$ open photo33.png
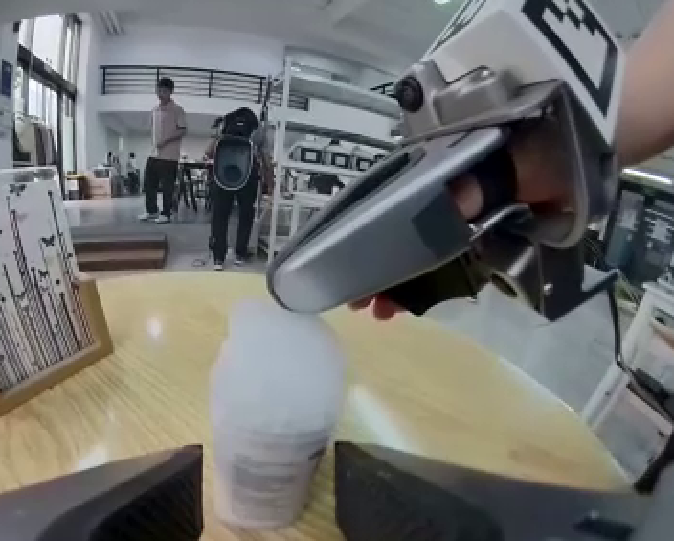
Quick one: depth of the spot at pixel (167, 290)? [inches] About 11.8 inches
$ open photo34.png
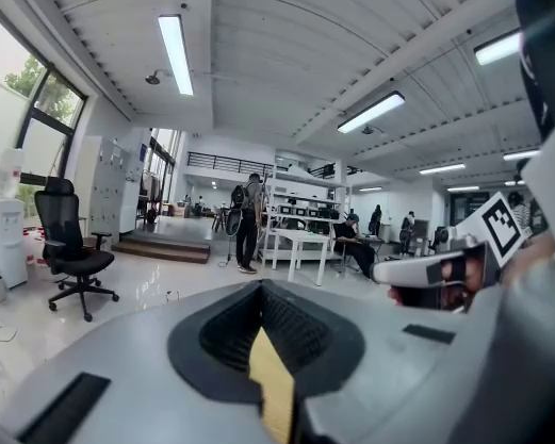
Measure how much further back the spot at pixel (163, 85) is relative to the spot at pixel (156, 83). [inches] About 16.7 inches
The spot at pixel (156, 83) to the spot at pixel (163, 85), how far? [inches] About 27.7 inches
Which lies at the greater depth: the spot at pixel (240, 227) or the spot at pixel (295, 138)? The spot at pixel (295, 138)
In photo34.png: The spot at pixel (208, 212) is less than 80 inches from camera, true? Nope
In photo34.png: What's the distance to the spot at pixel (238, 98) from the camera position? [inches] About 86.8 inches
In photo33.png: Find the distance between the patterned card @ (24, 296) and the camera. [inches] About 4.2 inches
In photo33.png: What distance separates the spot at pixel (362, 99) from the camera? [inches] About 122.2 inches
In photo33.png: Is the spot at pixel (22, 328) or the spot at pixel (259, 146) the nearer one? The spot at pixel (22, 328)
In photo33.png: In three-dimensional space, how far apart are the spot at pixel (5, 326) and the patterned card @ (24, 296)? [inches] About 0.9 inches
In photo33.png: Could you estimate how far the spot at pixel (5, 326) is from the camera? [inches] About 3.7 inches
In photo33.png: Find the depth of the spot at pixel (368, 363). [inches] About 10.0 inches
